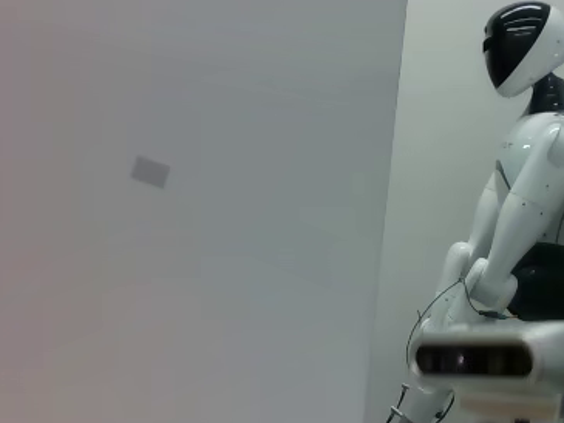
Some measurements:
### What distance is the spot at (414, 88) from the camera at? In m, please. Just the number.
2.696

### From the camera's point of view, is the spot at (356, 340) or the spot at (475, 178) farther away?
spot at (475, 178)

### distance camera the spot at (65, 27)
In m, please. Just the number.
0.808

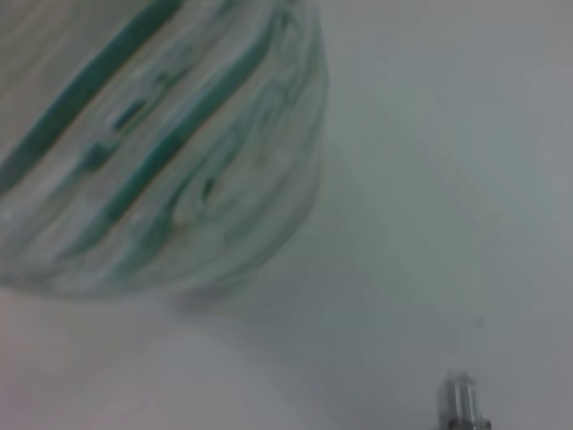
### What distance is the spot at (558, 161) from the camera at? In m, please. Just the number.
0.196

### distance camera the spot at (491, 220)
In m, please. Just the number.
0.195

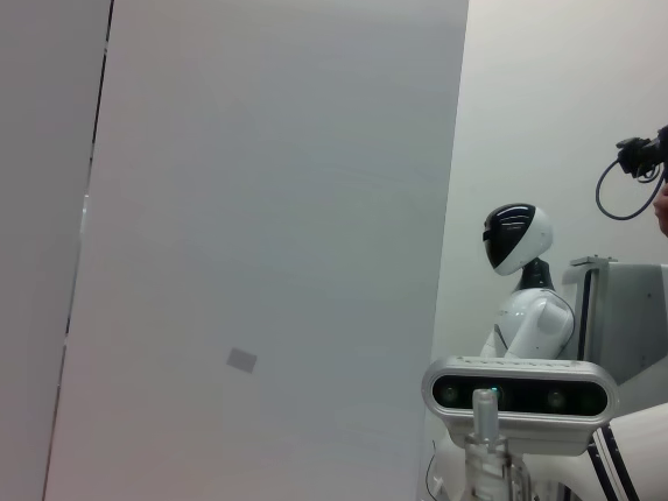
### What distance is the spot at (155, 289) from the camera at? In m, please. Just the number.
0.783

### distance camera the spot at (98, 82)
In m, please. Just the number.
0.798

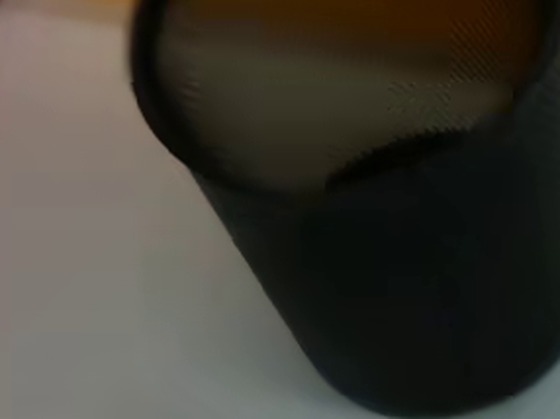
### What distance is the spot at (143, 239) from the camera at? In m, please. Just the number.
0.335

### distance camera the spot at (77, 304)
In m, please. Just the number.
0.330

